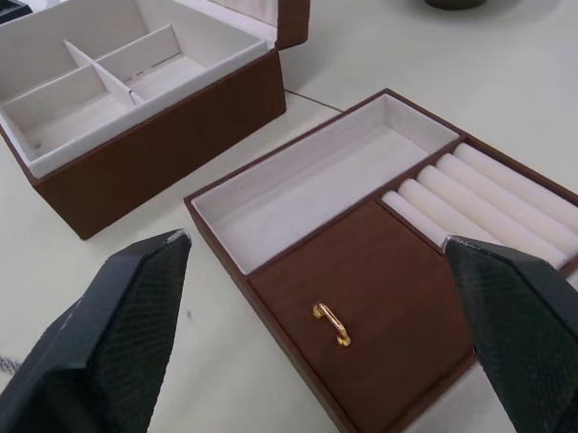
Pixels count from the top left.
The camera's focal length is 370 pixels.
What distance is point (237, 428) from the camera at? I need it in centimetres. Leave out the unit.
15.3
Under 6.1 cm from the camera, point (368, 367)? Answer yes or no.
No.
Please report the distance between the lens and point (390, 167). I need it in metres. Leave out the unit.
0.223
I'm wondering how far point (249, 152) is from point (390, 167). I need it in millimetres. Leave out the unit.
98
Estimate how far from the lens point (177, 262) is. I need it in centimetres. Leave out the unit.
9.1
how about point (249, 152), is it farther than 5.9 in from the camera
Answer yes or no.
Yes.
